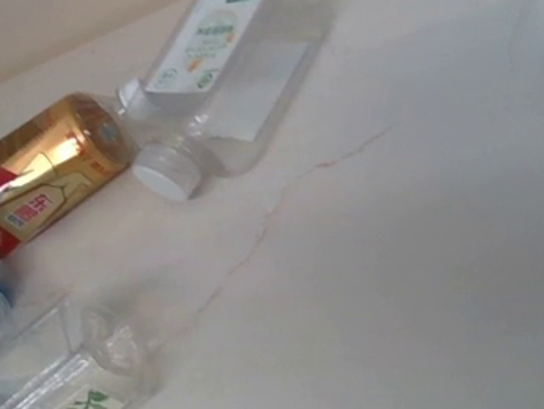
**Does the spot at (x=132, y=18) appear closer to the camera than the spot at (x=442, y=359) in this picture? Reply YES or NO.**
NO

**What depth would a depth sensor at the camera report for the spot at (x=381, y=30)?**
approximately 40.0 cm

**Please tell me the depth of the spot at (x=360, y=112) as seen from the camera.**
approximately 36.9 cm

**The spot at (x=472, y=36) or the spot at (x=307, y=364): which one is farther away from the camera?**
the spot at (x=472, y=36)

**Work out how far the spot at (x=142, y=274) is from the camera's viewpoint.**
approximately 38.3 cm

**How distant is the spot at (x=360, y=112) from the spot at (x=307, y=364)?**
approximately 15.3 cm

